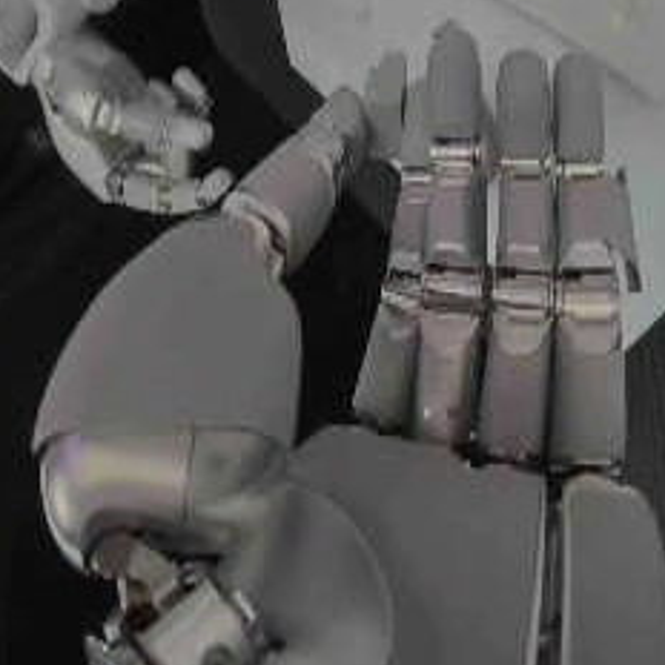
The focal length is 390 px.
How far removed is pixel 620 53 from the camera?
0.105m

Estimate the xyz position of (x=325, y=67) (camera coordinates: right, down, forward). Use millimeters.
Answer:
(-7, -198, 332)

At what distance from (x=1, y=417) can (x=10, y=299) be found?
1.215ft

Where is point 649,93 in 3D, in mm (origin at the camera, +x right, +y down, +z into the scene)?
(119, -63, 104)

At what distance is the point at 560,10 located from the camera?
11.5cm

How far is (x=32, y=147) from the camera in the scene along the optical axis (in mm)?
1180

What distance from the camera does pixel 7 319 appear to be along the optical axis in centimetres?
103.7

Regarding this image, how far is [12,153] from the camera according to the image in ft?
3.705

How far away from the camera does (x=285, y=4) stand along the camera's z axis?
0.321m

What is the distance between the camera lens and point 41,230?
1184 millimetres

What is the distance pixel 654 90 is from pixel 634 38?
18 mm

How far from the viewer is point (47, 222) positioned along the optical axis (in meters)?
1.197

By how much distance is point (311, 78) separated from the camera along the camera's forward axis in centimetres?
37.7

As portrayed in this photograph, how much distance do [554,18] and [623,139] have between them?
5.2 centimetres

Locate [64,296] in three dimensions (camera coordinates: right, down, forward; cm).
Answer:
(-80.3, -4.5, 103.1)
